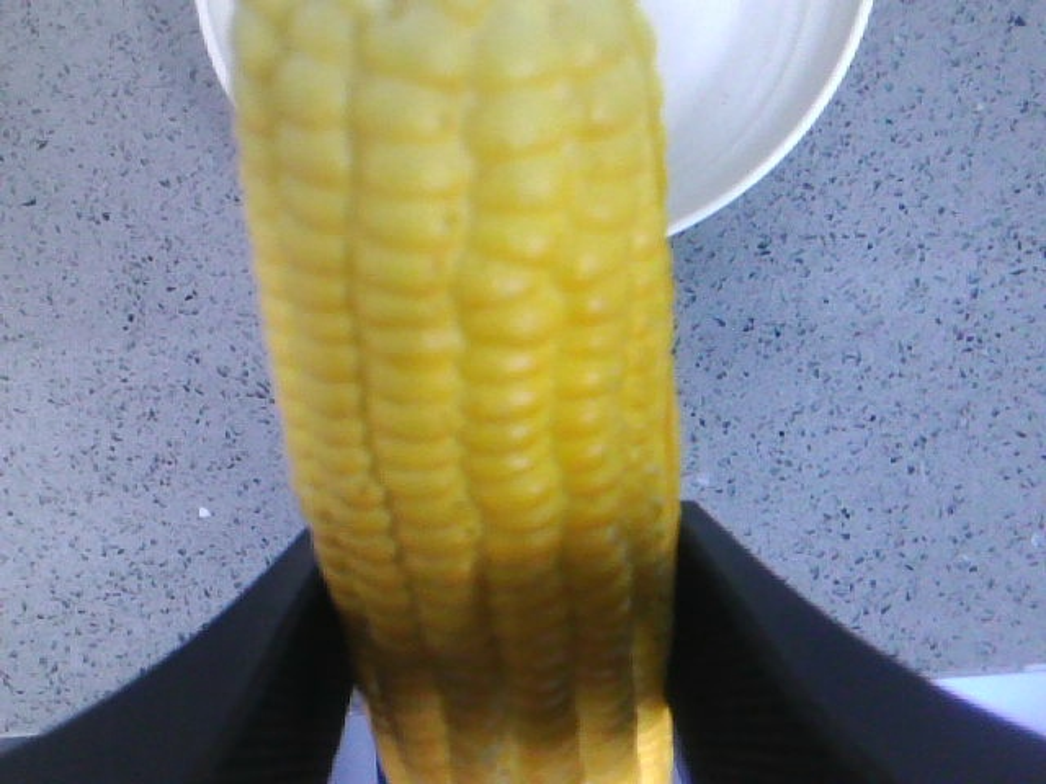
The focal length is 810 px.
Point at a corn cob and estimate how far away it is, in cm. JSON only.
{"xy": [466, 378], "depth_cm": 7.9}
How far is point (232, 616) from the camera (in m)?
0.09
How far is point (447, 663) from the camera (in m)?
0.09
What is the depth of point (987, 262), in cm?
23.9
